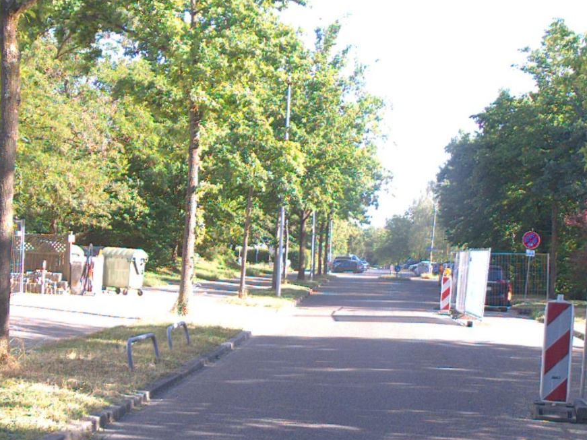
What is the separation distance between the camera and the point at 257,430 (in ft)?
32.7

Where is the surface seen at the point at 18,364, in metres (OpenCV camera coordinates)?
(-3.07, 1.54, 12.00)

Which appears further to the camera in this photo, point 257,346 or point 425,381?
point 257,346

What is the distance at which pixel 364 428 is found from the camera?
10.2 m

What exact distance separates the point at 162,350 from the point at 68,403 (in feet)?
20.3

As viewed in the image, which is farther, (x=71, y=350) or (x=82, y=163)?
(x=82, y=163)

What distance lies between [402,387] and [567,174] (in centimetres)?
3466

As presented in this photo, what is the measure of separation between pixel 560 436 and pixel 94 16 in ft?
62.1

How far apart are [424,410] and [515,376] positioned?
13.6ft

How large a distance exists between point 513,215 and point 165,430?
169ft

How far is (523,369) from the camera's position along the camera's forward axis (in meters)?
16.5

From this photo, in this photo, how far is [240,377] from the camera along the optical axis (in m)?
14.4

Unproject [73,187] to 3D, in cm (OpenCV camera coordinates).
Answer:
(-813, -115, 3992)

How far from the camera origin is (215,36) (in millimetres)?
25167

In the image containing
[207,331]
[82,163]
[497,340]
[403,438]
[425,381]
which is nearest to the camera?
[403,438]

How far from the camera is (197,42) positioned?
24.0m

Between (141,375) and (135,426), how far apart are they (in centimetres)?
291

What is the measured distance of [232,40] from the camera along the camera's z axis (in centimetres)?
2188

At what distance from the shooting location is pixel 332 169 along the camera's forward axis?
56188 mm

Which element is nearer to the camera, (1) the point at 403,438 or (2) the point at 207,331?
(1) the point at 403,438

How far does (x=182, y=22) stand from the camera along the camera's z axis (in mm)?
22689

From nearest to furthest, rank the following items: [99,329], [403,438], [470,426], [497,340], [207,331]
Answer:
[403,438] → [470,426] → [99,329] → [207,331] → [497,340]

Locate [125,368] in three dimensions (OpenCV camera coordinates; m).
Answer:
(-2.12, 1.79, 13.58)
